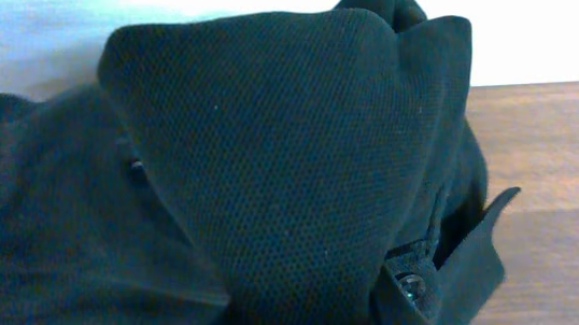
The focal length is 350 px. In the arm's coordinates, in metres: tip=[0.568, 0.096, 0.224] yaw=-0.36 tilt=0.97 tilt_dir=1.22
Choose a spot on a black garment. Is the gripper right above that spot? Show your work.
Black garment: at (280, 153)
Spot straight below the gripper: (320, 255)
Offset right in the picture ≈ -0.007 m
Offset up in the picture ≈ 0.012 m
Picture right, in the arm's axes = (cos(yaw), sin(yaw)) = (cos(-0.36), sin(-0.36)) = (0.936, -0.352)
Picture up, in the arm's axes = (-sin(yaw), cos(yaw)) = (0.352, 0.936)
Move = offset right × picture right + offset up × picture up = -0.007 × (0.936, -0.352) + 0.012 × (0.352, 0.936) = (-0.002, 0.014) m
New position = tip + move = (0.568, 0.096) + (-0.002, 0.014) = (0.566, 0.110) m
Distance to move = √((-0.002)² + 0.014²) = 0.014 m
Lined up (within 0.02 m)? 0.014 < 0.02, so yes
